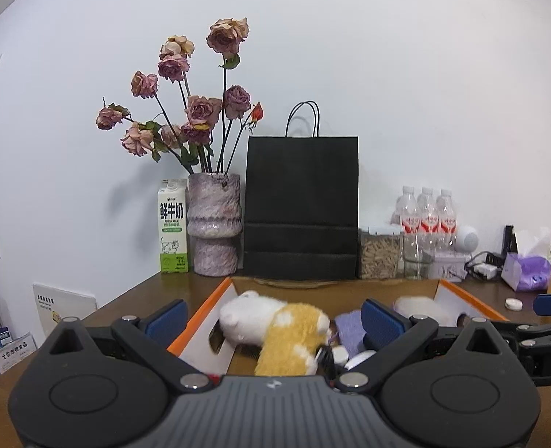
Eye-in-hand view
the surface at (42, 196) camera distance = 77.4 cm
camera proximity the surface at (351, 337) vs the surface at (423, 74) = the surface at (351, 337)
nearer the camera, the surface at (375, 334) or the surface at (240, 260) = the surface at (375, 334)
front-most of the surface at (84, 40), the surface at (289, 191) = the surface at (289, 191)
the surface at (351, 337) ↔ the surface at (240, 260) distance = 39.9 cm
